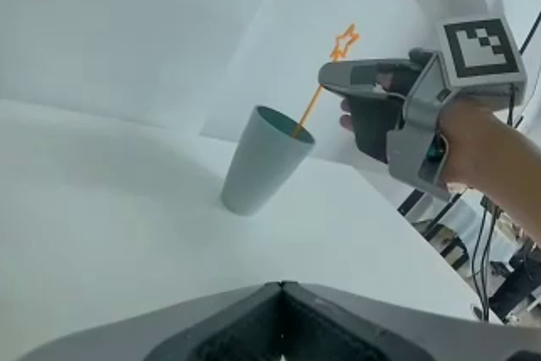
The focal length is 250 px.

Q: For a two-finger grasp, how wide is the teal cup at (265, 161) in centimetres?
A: 6.8 centimeters
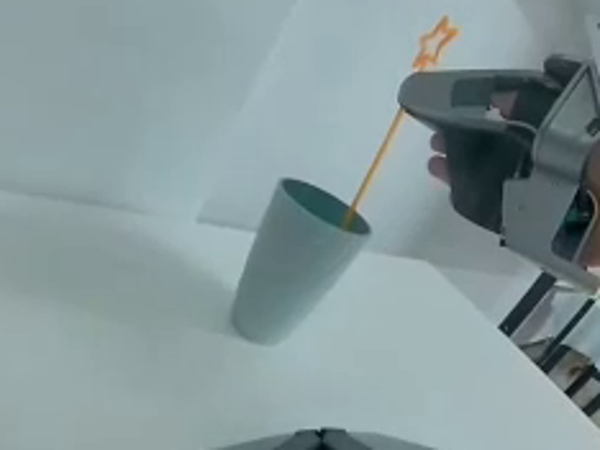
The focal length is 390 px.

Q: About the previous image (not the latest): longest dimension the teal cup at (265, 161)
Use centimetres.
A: 13.6 centimeters
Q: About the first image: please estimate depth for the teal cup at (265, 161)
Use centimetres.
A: 27.2 centimeters
